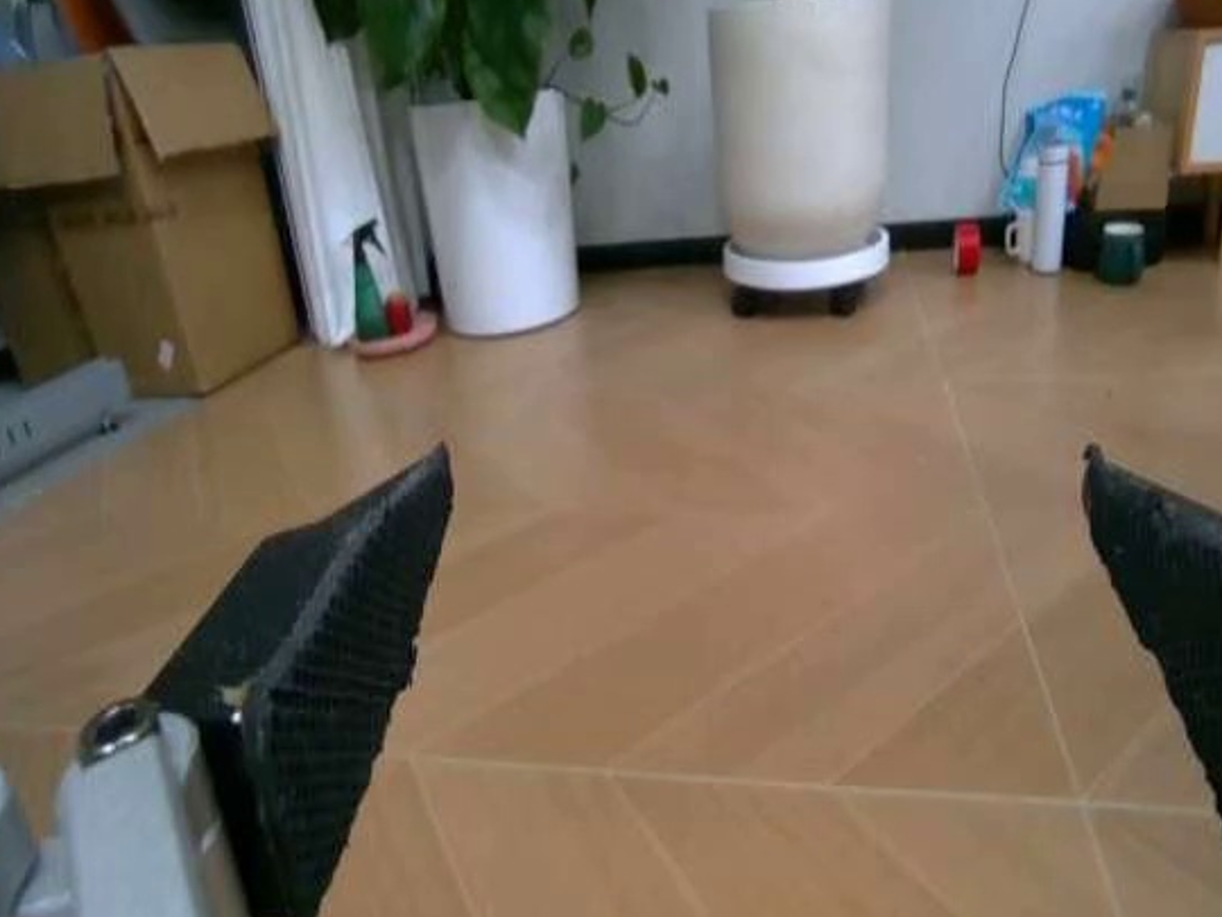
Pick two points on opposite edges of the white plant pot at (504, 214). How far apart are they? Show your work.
True span ≈ 34.3 cm
Endpoints: (430, 223), (572, 207)
Span in pixels = √((572 - 430)² + (223 - 207)²) = 143 px
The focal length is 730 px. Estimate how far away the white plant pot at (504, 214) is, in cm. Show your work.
Distance = focal length · true span / span in pixels = 730 · 34.3 / 143 = 175.1 cm
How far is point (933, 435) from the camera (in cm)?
115.5
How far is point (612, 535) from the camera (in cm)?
101.8
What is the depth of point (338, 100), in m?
1.75
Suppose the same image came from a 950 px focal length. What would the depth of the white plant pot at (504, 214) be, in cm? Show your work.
Distance = focal length · true span / span in pixels = 950 · 34.3 / 143 = 227.9 cm
